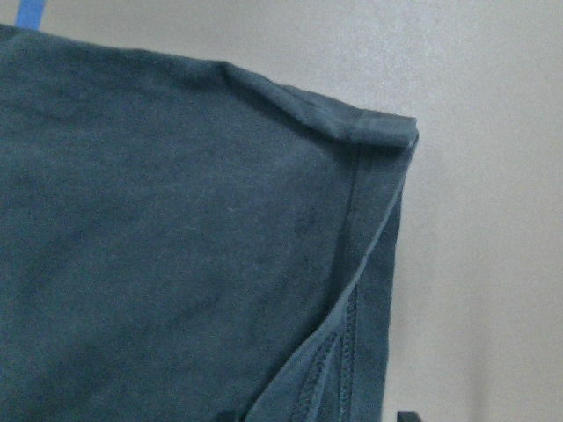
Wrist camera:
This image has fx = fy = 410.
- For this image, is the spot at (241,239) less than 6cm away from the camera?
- no
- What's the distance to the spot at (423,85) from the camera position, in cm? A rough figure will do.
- around 18cm
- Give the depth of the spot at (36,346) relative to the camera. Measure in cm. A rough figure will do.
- around 14cm
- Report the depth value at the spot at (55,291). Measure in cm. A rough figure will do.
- around 14cm
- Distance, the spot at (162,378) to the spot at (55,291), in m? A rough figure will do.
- around 0.05m
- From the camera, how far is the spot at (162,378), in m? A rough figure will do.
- around 0.15m
